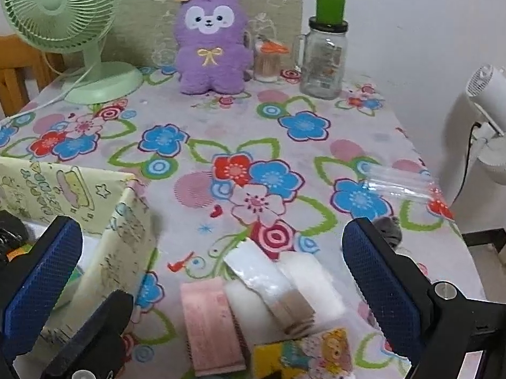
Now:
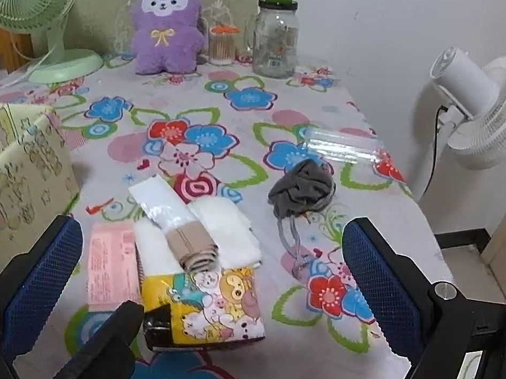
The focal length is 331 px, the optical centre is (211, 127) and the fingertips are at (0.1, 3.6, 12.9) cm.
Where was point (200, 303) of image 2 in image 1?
[306, 365]
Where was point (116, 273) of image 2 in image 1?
[216, 338]
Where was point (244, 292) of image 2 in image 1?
[341, 352]
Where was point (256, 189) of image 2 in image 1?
[329, 237]
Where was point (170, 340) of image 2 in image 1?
out of view
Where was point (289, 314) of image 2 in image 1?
[368, 359]
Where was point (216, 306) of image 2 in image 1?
[319, 366]
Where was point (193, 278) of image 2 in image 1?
[300, 345]
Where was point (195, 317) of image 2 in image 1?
[302, 377]
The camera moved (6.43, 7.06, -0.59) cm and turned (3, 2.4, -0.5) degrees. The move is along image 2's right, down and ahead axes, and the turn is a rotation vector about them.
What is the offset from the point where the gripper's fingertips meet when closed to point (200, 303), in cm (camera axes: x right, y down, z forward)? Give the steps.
Same point in image 1: (306, 365)
Lens distortion: too large to triangulate
Estimated depth ≈ 18.0 cm
Right of the camera ≈ -0.6 cm
Down from the camera ≈ 10.6 cm
From the fingertips = (right, down, depth) − fingertips = (-0.6, 10.6, 18.0) − (0.1, 3.6, 12.9) = (-0.7, 7.0, 5.1) cm
Between the fingers? no
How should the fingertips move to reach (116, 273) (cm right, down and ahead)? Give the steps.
Same point in image 1: (216, 338)
Lens distortion: too large to triangulate
Estimated depth ≈ 22.3 cm
Right of the camera ≈ -7.1 cm
Down from the camera ≈ 10.9 cm
From the fingertips = (right, down, depth) − fingertips = (-7.1, 10.9, 22.3) − (0.1, 3.6, 12.9) = (-7.2, 7.3, 9.4) cm
Between the fingers? no
